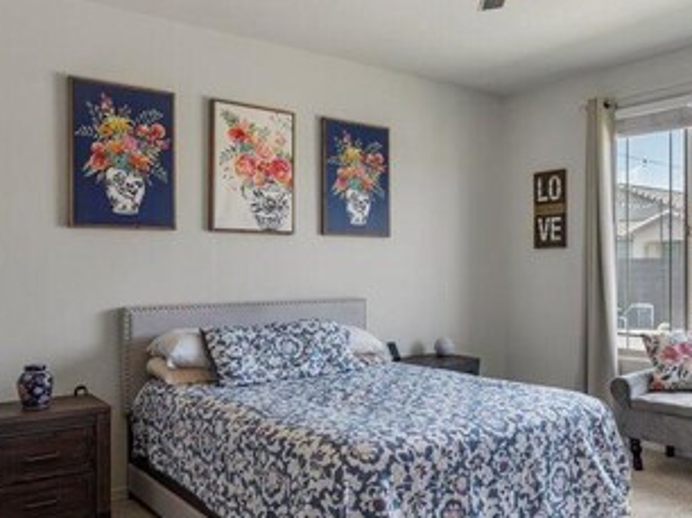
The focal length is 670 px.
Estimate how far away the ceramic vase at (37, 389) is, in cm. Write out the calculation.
Endpoints: (35, 363), (35, 409)
Physical size: about 21.8 cm
Size in the image = 409 - 363 = 46 px
Depth = focal length * physical size / size in the image = 670 * 21.8 / 46 = 317.5 cm
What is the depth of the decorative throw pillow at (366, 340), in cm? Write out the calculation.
Endpoints: (348, 337), (391, 354)
Physical size: about 30.0 cm
Size in the image = sqrt((391 - 348)^2 + (354 - 337)^2) = 46 px
Depth = focal length * physical size / size in the image = 670 * 30.0 / 46 = 437.0 cm
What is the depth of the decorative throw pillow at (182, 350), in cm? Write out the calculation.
Endpoints: (147, 349), (206, 349)
Physical size: about 31.7 cm
Size in the image = 206 - 147 = 59 px
Depth = focal length * physical size / size in the image = 670 * 31.7 / 59 = 360.0 cm
